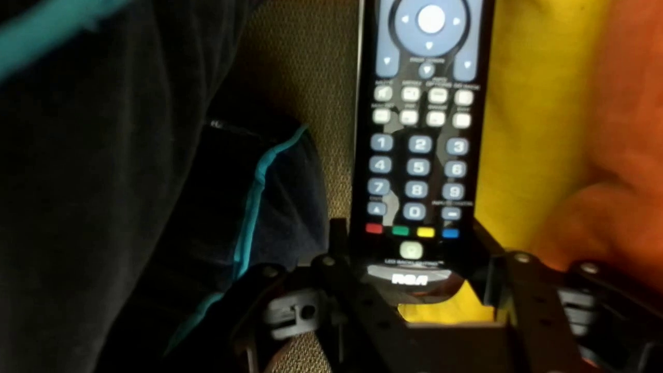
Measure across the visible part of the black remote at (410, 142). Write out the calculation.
Real span ≈ 4.8 cm
Edges: (355, 140), (479, 146)
Span in the image = √((479 − 355)² + (146 − 140)²) = 124 px
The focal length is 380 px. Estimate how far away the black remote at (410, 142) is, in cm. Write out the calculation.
Depth = focal length × real span / span in the image = 380 × 4.8 / 124 = 14.7 cm
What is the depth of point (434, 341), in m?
0.089
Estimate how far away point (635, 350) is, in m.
0.101
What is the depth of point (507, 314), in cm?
9.8
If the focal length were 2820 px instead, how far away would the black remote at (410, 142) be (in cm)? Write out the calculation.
Depth = focal length × real span / span in the image = 2820 × 4.8 / 124 = 109.2 cm
